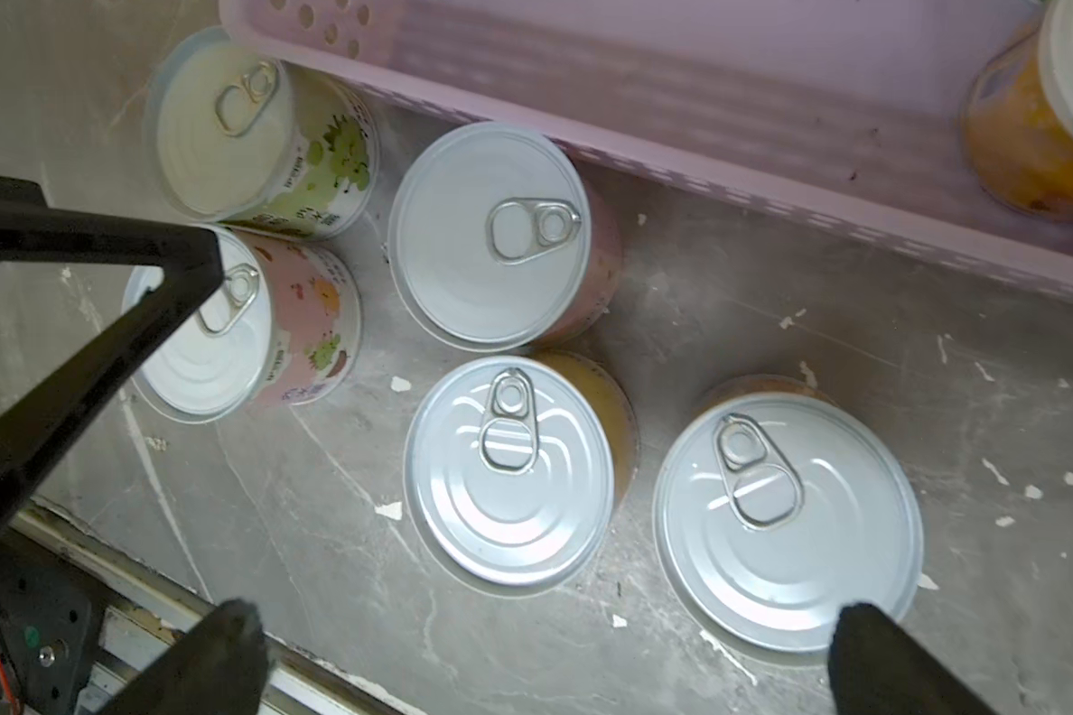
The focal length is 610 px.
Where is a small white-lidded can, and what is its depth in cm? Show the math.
Location: (520, 455)
Edge pixels: (414, 420), (612, 511)
Size in pixels = sqrt((612 - 414)^2 + (511 - 420)^2) = 218 px
Physical size ≈ 7.5 cm
Distance from the camera = focal length * physical size / size in pixels = 610 * 7.5 / 218 = 21.0 cm
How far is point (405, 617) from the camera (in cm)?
28.0
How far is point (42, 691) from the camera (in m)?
0.32
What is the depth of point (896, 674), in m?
0.08
